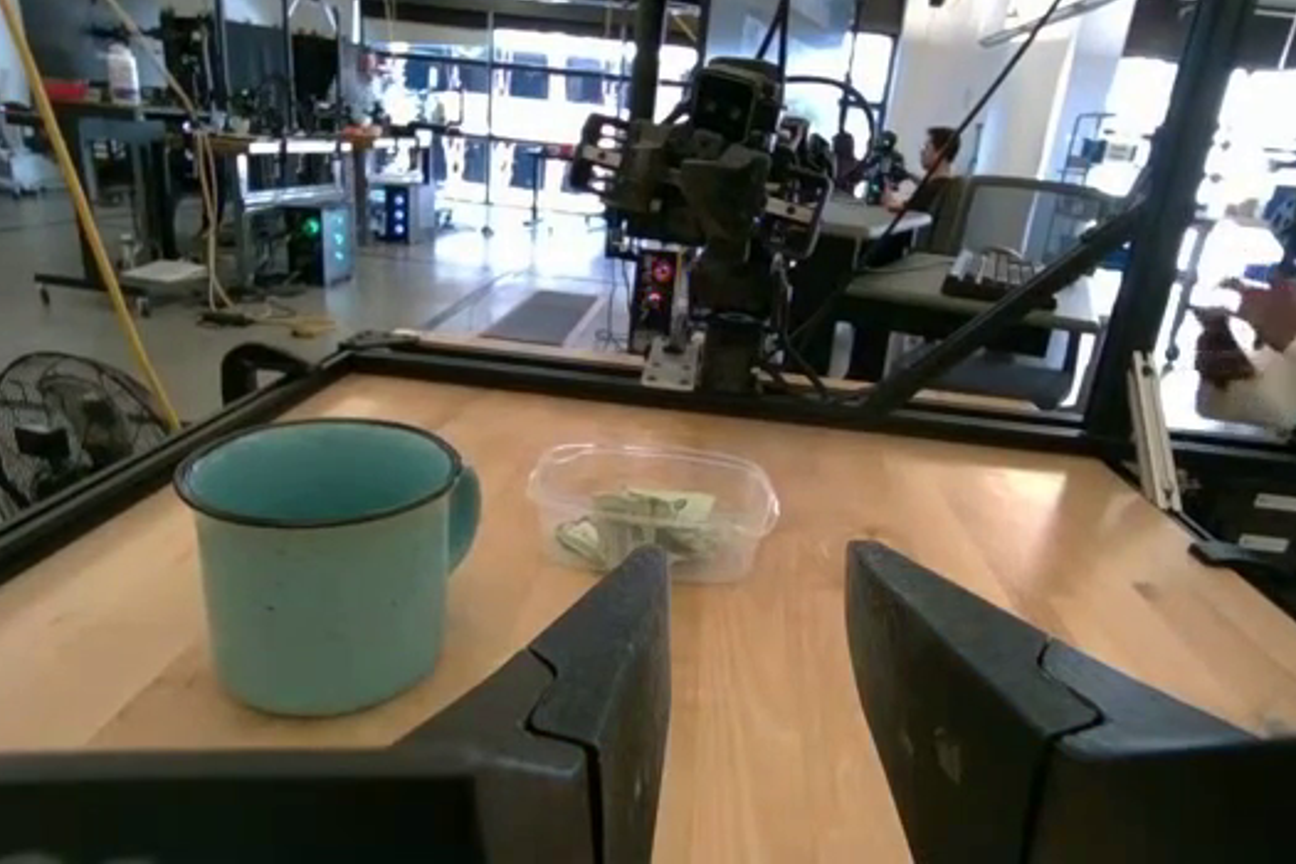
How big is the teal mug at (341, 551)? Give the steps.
Real size ≈ 13.6 cm
Endpoints: (313, 421), (374, 703)
Size in pixels = √((374 − 313)² + (703 − 421)²) = 289 px
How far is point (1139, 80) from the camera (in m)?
4.433
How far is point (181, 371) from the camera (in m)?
2.936
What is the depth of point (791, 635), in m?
0.424
